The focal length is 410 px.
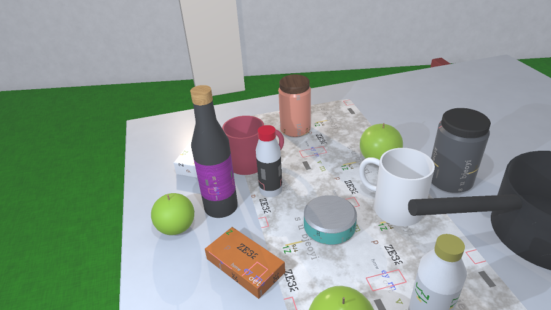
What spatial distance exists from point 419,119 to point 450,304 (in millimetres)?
521

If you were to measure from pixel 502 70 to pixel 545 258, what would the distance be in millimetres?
671

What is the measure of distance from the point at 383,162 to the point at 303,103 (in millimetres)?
236

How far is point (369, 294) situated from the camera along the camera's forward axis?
57.4 centimetres

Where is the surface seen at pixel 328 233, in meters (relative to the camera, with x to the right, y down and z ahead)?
(0.080, 0.120, 0.629)

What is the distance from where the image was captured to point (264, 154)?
68.8 cm

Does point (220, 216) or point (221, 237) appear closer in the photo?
point (221, 237)

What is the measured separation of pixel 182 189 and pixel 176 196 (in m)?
0.108

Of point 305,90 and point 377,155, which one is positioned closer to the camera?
point 377,155

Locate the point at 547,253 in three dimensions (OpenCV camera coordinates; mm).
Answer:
(383, 139, 580)

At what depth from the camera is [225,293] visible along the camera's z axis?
0.588m

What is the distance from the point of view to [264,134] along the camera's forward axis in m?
0.672

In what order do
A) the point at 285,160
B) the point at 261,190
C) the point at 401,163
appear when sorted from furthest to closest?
the point at 285,160, the point at 261,190, the point at 401,163

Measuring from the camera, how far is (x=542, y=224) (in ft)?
1.845

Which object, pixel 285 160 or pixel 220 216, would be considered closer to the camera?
pixel 220 216

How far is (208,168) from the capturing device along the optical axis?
64.3 cm

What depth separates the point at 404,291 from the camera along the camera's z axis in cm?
57.5

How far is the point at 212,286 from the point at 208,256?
4.8 cm

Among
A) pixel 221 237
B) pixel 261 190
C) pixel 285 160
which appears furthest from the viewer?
pixel 285 160

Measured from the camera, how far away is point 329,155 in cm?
83.3

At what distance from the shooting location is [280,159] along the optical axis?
70.9 cm

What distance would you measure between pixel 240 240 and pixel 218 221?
8.5 centimetres

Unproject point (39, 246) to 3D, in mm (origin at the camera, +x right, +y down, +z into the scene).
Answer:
(-1075, 418, 1868)
